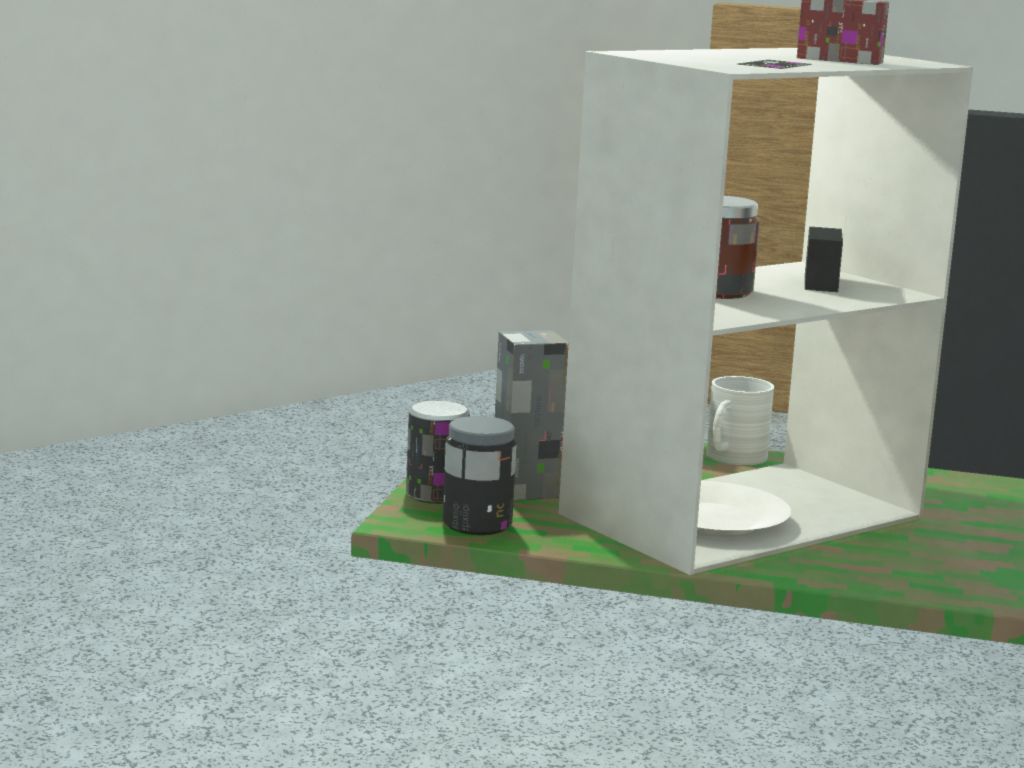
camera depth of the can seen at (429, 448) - 7.2 ft.
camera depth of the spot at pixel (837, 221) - 7.6 ft.
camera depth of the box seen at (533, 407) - 7.3 ft.
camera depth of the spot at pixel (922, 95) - 7.2 ft.
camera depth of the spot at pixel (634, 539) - 6.9 ft.
